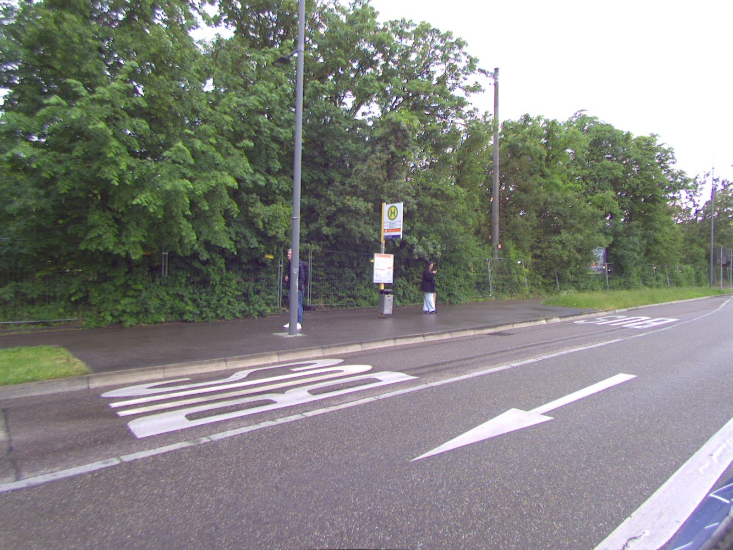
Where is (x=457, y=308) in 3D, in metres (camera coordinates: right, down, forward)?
(3.29, 1.18, 16.58)

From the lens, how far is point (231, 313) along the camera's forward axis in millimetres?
12807

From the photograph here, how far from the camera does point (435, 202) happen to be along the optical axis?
56.2 feet

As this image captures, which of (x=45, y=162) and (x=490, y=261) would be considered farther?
(x=490, y=261)

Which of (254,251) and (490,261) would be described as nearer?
(254,251)

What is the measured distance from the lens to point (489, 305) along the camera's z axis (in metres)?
18.4

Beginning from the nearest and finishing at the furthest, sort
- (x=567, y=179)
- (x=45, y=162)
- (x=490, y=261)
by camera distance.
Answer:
(x=45, y=162)
(x=490, y=261)
(x=567, y=179)

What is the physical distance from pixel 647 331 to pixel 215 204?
1203 centimetres

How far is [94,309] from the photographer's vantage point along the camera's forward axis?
36.0ft

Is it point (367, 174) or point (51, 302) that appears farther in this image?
point (367, 174)

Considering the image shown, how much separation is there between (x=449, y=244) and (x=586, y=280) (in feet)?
45.1

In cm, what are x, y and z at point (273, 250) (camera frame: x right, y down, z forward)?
(-285, -72, 1392)

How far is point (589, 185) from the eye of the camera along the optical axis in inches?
1294

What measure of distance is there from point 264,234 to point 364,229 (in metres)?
3.18

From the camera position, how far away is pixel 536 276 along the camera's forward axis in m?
26.4

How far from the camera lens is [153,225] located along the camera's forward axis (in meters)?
11.1

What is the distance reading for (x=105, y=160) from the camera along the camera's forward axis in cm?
892

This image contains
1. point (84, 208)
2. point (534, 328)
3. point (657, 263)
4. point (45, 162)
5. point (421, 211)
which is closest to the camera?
point (45, 162)

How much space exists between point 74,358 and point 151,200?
137 inches

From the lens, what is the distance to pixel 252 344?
8.61 meters

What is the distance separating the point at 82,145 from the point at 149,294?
3.75 metres

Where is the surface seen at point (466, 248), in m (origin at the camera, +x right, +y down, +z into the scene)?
(4.31, -1.10, 19.75)

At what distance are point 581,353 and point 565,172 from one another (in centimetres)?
2375
